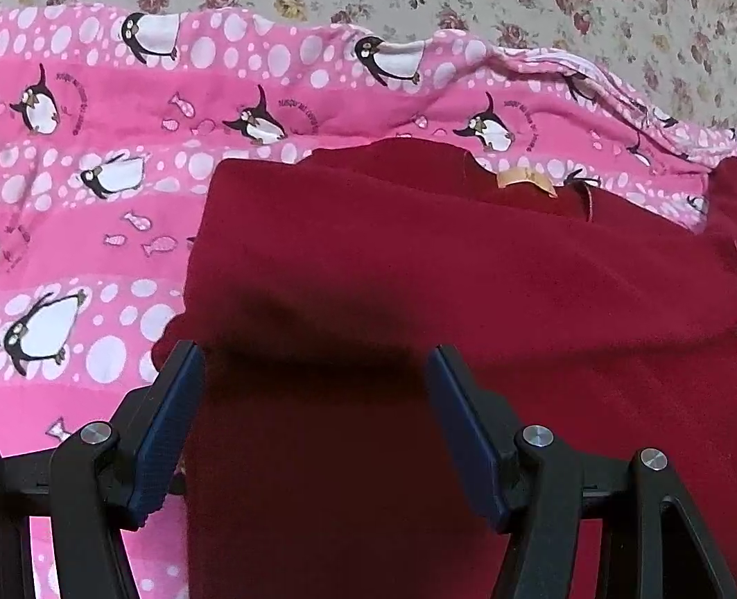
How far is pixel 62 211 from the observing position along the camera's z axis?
0.224 metres

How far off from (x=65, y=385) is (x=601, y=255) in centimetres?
29.5

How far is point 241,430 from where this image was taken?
143mm

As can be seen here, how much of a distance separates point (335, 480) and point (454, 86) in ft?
0.954

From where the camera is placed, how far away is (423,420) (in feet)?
0.511

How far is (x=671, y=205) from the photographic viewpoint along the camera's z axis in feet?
1.113

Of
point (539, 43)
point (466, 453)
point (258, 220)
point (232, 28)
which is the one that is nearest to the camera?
point (466, 453)

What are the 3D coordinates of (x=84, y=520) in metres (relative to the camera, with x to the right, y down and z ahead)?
(-0.044, 0.038, 0.052)

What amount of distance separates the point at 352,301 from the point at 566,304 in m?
0.108

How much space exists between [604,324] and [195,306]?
0.622ft

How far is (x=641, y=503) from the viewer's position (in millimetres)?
64

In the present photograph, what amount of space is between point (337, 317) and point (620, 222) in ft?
0.775

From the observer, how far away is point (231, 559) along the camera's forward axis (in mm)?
117

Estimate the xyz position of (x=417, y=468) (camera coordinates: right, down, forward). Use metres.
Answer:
(0.018, 0.060, 0.145)

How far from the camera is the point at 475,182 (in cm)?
29.0

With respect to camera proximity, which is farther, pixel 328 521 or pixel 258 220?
pixel 258 220

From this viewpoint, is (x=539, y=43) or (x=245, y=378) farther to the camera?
(x=539, y=43)

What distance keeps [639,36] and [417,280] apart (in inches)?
16.73

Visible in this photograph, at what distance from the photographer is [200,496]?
0.129 metres

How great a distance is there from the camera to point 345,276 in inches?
7.07

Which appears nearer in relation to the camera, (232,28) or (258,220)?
(258,220)

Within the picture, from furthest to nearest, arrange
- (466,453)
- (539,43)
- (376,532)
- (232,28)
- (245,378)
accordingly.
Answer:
(539,43), (232,28), (245,378), (376,532), (466,453)

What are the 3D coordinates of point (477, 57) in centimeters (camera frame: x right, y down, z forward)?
(8.8, -17.8, 27.9)
